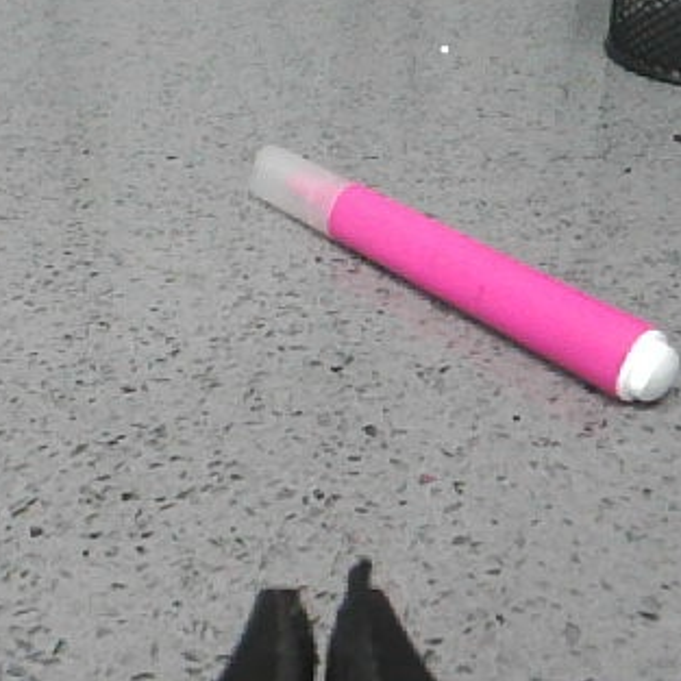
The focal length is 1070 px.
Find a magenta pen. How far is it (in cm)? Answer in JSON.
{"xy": [462, 273], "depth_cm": 24.0}
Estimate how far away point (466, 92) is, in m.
0.363
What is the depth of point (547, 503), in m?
0.195
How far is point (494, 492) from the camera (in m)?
0.198
